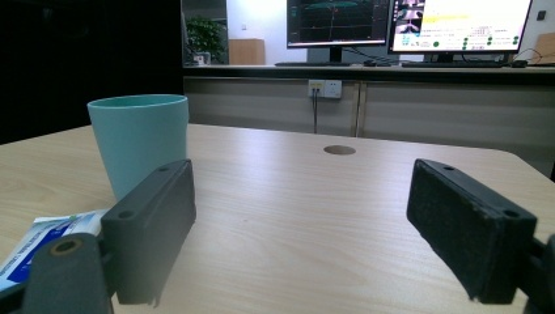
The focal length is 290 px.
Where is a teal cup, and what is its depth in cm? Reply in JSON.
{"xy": [139, 122], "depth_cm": 23.0}
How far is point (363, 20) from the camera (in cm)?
158.9
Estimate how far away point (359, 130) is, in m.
1.457
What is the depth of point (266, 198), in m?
0.294
